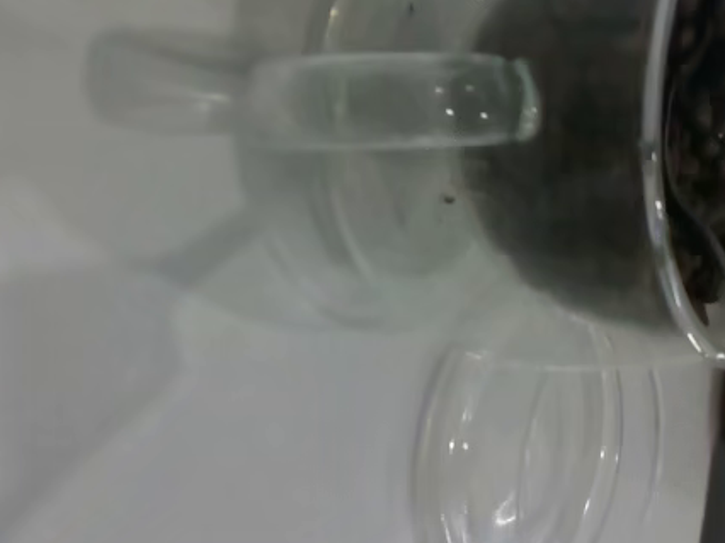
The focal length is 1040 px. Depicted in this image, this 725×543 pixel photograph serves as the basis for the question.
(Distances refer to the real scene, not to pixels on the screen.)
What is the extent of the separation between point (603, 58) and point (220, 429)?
0.102 m

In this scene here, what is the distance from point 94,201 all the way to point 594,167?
8.4 cm

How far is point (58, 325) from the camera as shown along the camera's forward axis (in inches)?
6.99

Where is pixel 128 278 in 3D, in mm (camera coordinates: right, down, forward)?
(-41, 1, 187)

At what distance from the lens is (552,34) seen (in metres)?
0.167

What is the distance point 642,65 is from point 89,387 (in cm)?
10.6

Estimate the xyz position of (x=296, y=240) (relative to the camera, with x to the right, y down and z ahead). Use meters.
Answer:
(-0.013, -0.006, 0.216)

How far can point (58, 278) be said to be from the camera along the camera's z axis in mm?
177

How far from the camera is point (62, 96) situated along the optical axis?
6.86 inches

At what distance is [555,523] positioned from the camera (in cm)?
30.1

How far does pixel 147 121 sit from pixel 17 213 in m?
0.029

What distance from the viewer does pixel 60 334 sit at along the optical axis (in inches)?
7.00

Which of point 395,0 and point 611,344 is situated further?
point 611,344

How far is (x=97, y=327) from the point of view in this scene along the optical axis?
183 millimetres

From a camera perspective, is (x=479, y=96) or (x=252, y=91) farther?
(x=252, y=91)

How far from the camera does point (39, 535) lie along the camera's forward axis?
179mm

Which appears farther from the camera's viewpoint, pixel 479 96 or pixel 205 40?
pixel 205 40
